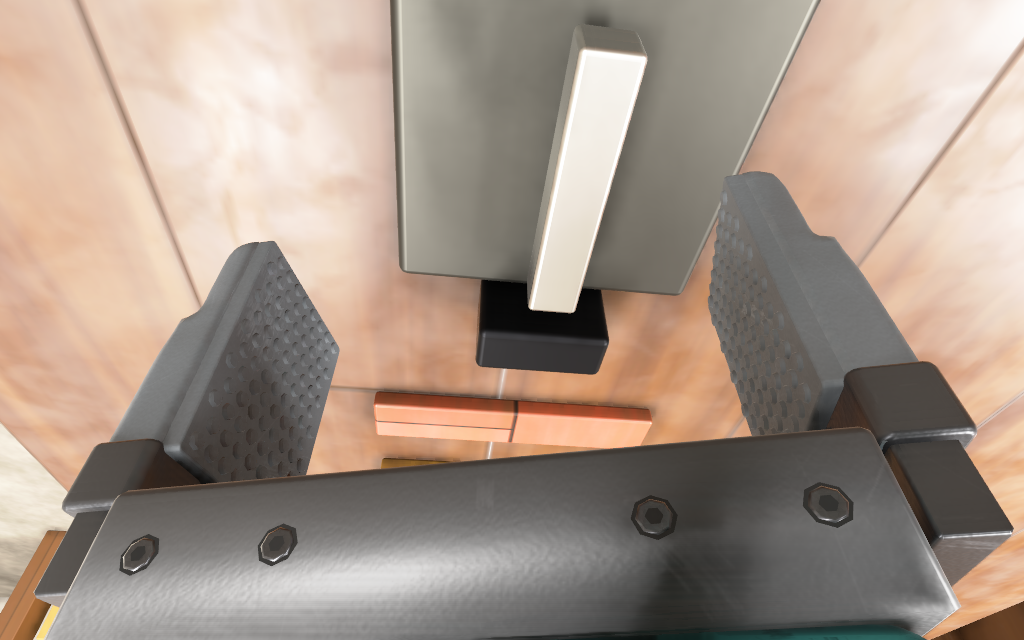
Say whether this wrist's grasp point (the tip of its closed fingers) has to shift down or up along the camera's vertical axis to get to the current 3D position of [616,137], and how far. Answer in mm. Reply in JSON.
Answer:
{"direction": "up", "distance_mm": 40}

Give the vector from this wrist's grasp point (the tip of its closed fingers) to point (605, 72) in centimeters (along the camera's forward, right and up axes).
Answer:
(1.3, 2.6, 5.3)

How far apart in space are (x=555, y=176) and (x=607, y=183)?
0.016 m

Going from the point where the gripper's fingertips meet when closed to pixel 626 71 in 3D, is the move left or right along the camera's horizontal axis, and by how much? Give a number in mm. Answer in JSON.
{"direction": "right", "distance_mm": 31}

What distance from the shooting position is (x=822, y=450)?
0.062m

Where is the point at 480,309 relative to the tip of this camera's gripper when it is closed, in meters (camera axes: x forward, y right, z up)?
(0.094, -0.011, -0.006)

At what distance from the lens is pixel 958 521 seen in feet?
0.203

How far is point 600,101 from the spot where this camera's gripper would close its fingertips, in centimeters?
5.7

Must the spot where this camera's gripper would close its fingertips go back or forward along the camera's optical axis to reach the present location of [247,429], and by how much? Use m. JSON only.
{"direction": "back", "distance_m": 0.026}

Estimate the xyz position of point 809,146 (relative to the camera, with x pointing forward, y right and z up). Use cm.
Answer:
(19.6, 10.4, 6.0)

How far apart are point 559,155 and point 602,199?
0.066 feet

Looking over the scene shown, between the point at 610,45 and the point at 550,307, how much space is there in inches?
3.61

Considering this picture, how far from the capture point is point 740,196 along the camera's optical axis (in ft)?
0.348

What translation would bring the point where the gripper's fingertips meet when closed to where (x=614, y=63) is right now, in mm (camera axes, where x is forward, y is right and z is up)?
(11, 28, 54)

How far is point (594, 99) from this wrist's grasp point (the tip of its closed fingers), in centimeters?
5.6

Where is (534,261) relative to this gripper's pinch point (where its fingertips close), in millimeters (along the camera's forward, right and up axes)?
(67, 10, 10)

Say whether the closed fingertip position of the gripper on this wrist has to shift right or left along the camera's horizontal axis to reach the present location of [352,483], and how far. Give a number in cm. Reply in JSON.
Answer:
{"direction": "left", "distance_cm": 1.8}

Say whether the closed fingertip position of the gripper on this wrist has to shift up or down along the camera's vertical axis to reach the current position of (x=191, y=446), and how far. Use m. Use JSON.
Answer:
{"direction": "down", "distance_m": 0.031}

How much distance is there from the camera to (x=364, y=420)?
1.046 feet

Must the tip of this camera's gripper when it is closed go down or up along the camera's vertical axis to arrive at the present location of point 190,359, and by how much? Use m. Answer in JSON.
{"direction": "down", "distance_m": 0.018}
